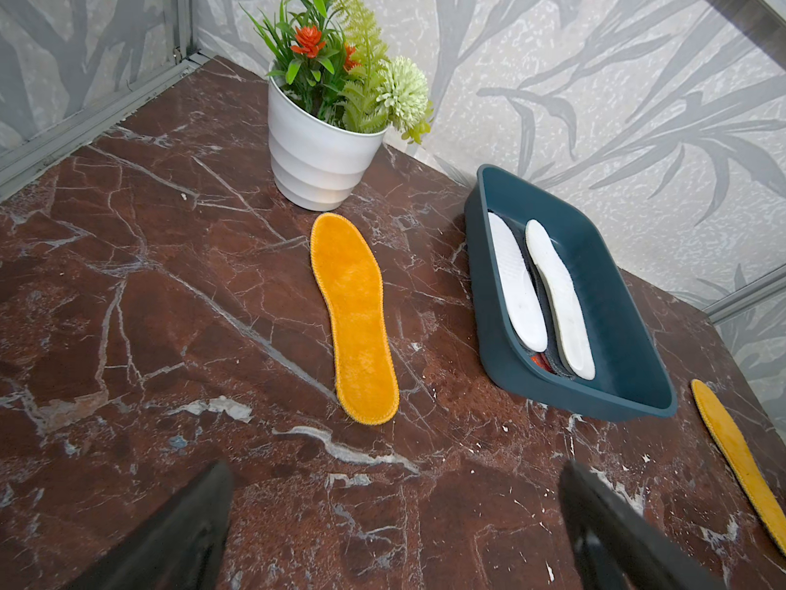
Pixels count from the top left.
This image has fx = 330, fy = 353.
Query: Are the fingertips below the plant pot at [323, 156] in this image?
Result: yes
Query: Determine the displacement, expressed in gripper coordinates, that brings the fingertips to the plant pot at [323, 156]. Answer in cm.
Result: 7.5 centimeters to the left; 5.3 centimeters up; 29.2 centimeters forward
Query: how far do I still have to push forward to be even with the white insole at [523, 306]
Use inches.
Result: around 11.0 inches
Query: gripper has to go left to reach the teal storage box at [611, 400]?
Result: no
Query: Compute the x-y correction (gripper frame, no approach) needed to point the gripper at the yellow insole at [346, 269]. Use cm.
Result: 5.7 centimeters to the left; 5.5 centimeters down
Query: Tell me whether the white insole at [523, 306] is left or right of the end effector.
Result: right
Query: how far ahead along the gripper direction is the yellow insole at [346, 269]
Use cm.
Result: around 27.6 centimeters
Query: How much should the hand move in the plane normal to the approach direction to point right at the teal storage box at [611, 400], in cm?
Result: 21.4 centimeters to the right; 15.1 centimeters down
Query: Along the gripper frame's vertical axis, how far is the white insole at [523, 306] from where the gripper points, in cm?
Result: 10.2 centimeters down
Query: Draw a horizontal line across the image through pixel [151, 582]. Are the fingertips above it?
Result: yes
